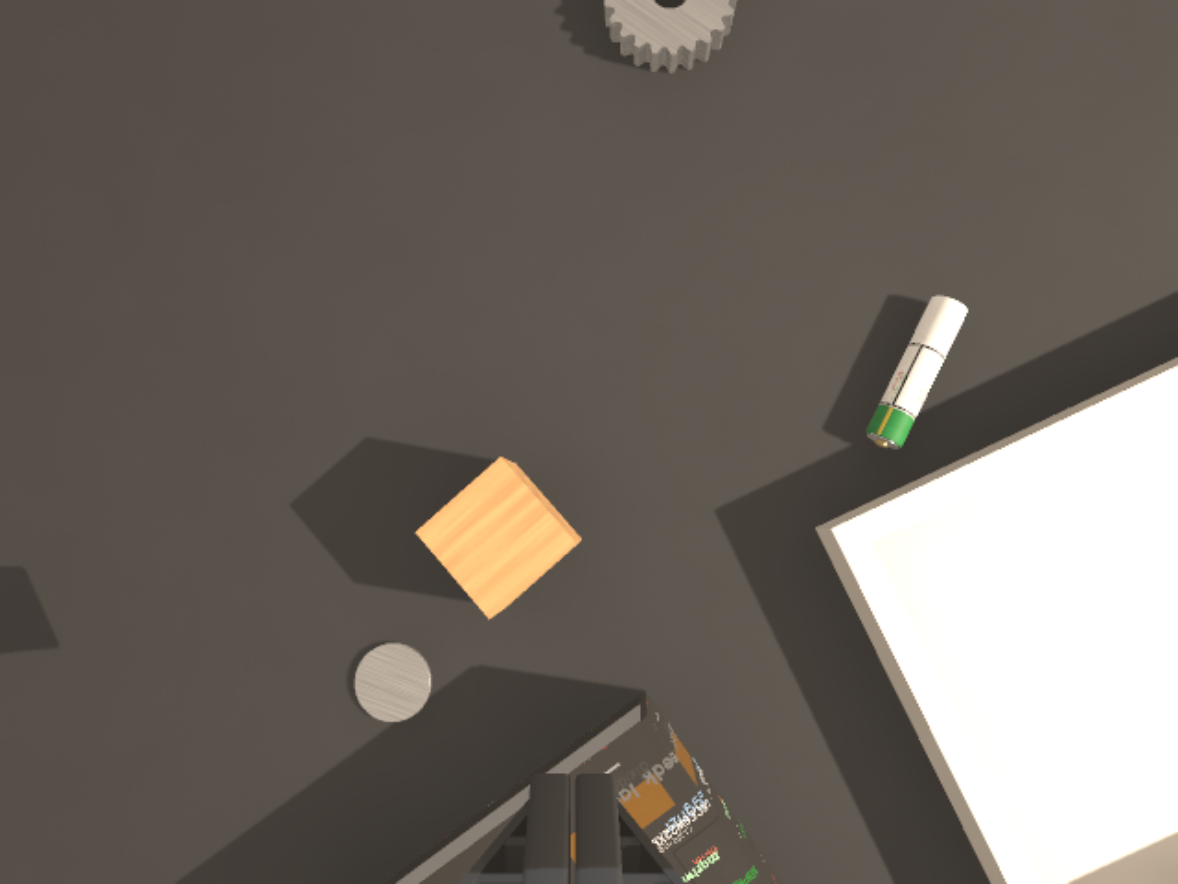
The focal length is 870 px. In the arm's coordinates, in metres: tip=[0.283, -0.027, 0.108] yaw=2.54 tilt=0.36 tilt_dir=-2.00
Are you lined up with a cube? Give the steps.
Cube: pixel (497, 536)
Going straight down, the gripper lands at: (598, 694)
Offset right in the image ≈ -0.025 m
Offset up in the image ≈ 0.046 m
Image right, in the arm's axes = (cos(yaw), sin(yaw)) = (cos(2.54), sin(2.54)) = (-0.824, 0.566)
Image up, in the arm's axes = (-sin(yaw), cos(yaw)) = (-0.566, -0.824)
Move = offset right × image right + offset up × image up = -0.025 × (-0.824, 0.566) + 0.046 × (-0.566, -0.824) = (-0.005, -0.052) m
New position = tip + move = (0.283, -0.027) + (-0.005, -0.052) = (0.278, -0.079) m
Length of the move = √((-0.005)² + (-0.052)²) = 0.052 m
Lined up (within 0.02 m)? 0.052 ≥ 0.02, so no
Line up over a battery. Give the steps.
Battery: pixel (917, 372)
Going straight down, the gripper lands at: (598, 694)
Offset right in the image ≈ 0.088 m
Offset up in the image ≈ 0.091 m
Image right, in the arm's axes = (cos(yaw), sin(yaw)) = (cos(2.54), sin(2.54)) = (-0.824, 0.566)
Image up, in the arm's axes = (-sin(yaw), cos(yaw)) = (-0.566, -0.824)
Move = offset right × image right + offset up × image up = 0.088 × (-0.824, 0.566) + 0.091 × (-0.566, -0.824) = (-0.124, -0.025) m
New position = tip + move = (0.283, -0.027) + (-0.124, -0.025) = (0.159, -0.052) m
Length of the move = √((-0.124)² + (-0.025)²) = 0.126 m
Lined up to begin with (within 0.02 m)? 0.126 ≥ 0.02, so no
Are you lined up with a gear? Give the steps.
Gear: pixel (669, 30)
Going straight down, the gripper lands at: (598, 694)
Offset right in the image ≈ 0.020 m
Offset up in the image ≈ 0.192 m
Image right, in the arm's axes = (cos(yaw), sin(yaw)) = (cos(2.54), sin(2.54)) = (-0.824, 0.566)
Image up, in the arm's axes = (-sin(yaw), cos(yaw)) = (-0.566, -0.824)
Move = offset right × image right + offset up × image up = 0.020 × (-0.824, 0.566) + 0.192 × (-0.566, -0.824) = (-0.125, -0.147) m
New position = tip + move = (0.283, -0.027) + (-0.125, -0.147) = (0.158, -0.174) m
Length of the move = √((-0.125)² + (-0.147)²) = 0.193 m
Lined up (within 0.02 m)? 0.193 ≥ 0.02, so no
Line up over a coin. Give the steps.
Coin: pixel (392, 682)
Going straight down, the gripper lands at: (598, 694)
Offset right in the image ≈ -0.059 m
Offset up in the image ≈ 0.003 m
Image right, in the arm's axes = (cos(yaw), sin(yaw)) = (cos(2.54), sin(2.54)) = (-0.824, 0.566)
Image up, in the arm's axes = (-sin(yaw), cos(yaw)) = (-0.566, -0.824)
Move = offset right × image right + offset up × image up = -0.059 × (-0.824, 0.566) + 0.003 × (-0.566, -0.824) = (0.047, -0.036) m
New position = tip + move = (0.283, -0.027) + (0.047, -0.036) = (0.330, -0.063) m
Length of the move = √(0.047² + (-0.036)²) = 0.059 m
Lined up to begin with (within 0.02 m)? 0.059 ≥ 0.02, so no
